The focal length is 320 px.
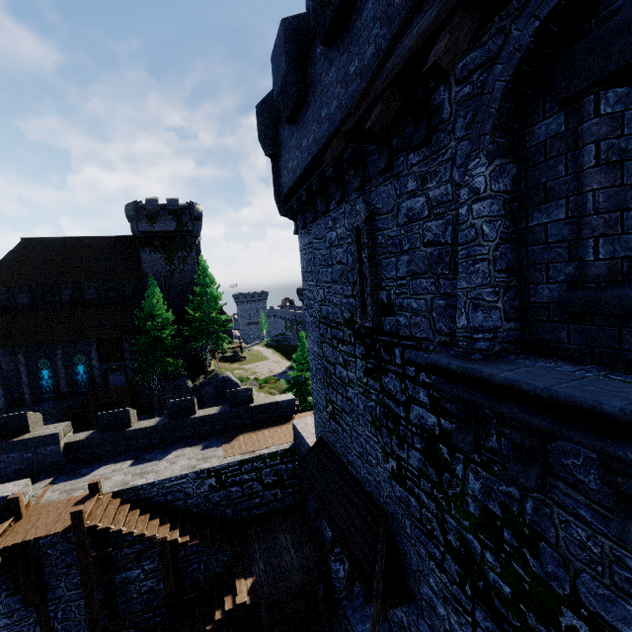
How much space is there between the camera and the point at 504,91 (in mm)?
3477

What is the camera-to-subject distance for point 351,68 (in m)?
5.84

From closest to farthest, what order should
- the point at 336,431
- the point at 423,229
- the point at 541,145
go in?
the point at 541,145 < the point at 423,229 < the point at 336,431

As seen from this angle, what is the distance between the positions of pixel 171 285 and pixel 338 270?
34.5m

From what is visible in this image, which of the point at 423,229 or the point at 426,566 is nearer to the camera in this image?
the point at 423,229

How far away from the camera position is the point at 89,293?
34844 millimetres

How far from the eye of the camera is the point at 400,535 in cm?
673

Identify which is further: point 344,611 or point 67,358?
point 67,358

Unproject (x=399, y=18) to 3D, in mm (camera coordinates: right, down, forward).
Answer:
(1174, -4188, 4445)

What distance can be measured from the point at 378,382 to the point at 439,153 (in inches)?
177

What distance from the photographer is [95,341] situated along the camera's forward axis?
1282 inches

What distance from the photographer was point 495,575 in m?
4.39

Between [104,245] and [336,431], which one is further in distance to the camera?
[104,245]

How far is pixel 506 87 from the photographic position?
3.46 metres

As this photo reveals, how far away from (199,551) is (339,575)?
632 cm

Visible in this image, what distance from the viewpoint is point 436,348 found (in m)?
5.03

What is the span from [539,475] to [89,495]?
14.5 metres

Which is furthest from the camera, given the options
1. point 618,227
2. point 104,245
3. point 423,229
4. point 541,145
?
point 104,245

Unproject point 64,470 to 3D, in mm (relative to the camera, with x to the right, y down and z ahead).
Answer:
(-11153, 6858, 14023)

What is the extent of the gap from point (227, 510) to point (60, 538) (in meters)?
5.94

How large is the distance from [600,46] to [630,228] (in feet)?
5.59

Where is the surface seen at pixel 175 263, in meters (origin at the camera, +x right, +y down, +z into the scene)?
(-16.81, -6.31, 37.75)

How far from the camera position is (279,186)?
1137cm
